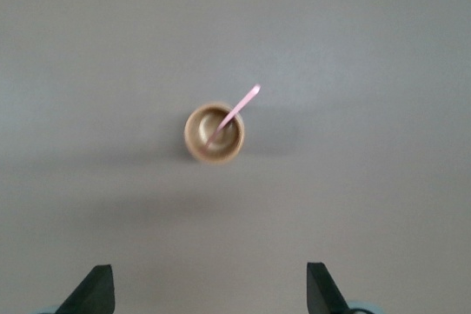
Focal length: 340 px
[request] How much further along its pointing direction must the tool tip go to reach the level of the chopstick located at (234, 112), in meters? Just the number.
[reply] 0.302
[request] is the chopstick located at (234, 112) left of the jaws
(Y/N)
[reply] N
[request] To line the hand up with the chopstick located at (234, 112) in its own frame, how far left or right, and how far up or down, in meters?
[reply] right: 0.016 / up: 0.072
